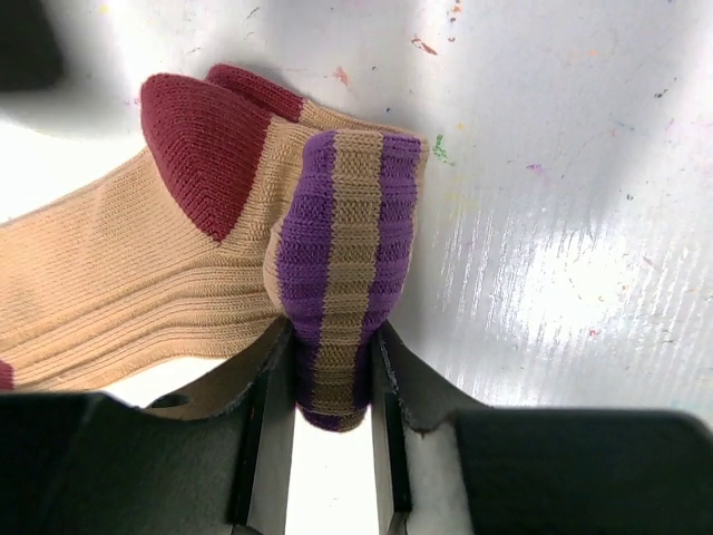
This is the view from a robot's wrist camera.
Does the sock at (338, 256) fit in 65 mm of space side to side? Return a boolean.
True
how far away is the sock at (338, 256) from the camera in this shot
Approx. 112 mm
